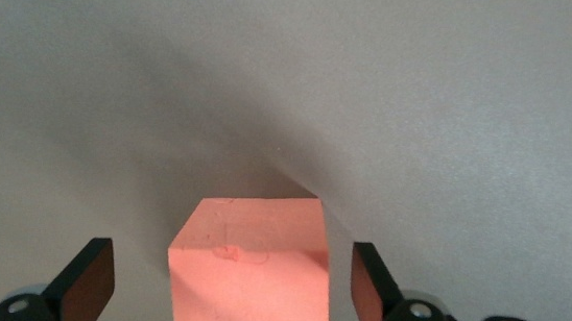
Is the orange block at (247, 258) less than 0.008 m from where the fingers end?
No
